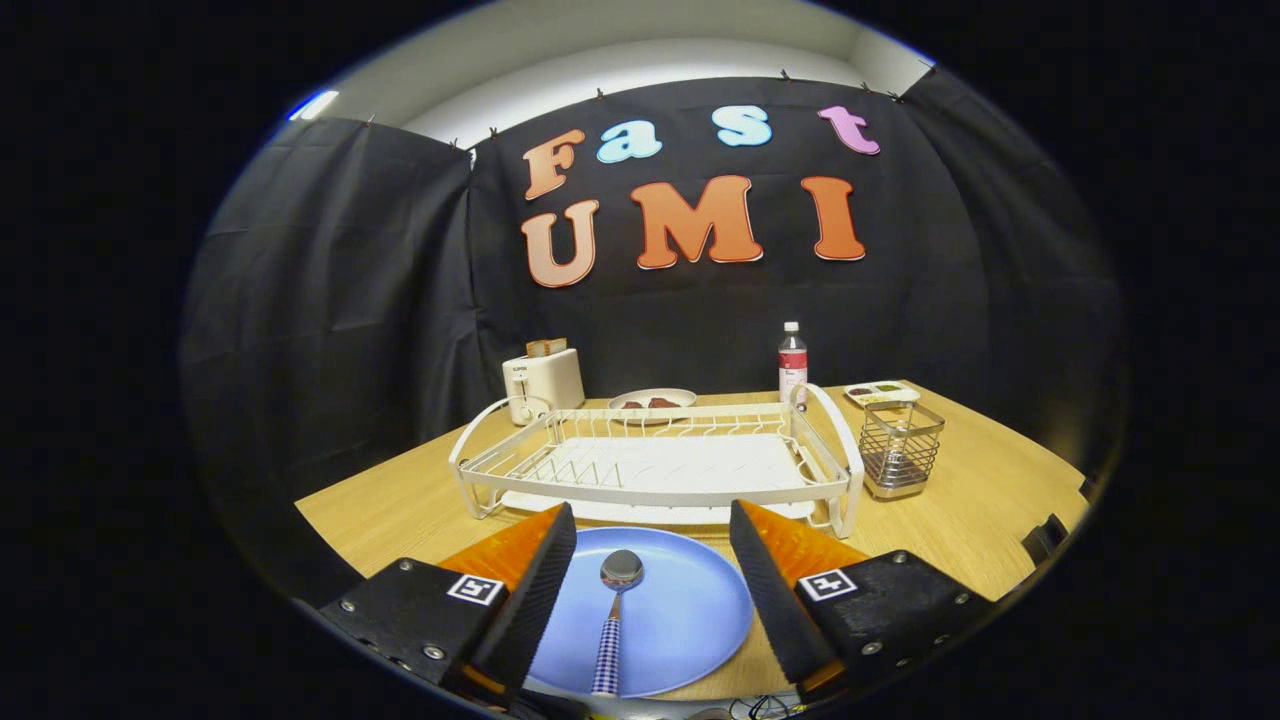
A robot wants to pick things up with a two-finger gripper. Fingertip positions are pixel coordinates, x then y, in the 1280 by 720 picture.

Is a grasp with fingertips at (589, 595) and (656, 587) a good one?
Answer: No

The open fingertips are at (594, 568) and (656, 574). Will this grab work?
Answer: Yes

